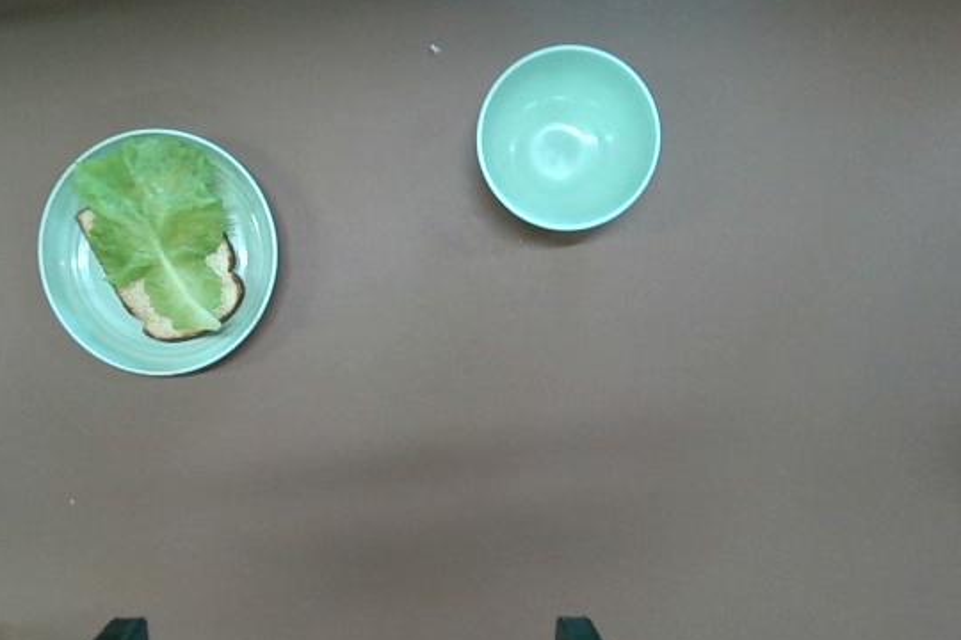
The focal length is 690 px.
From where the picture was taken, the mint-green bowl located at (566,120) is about 0.543 meters away.
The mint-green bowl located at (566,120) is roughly 0.134 meters across.
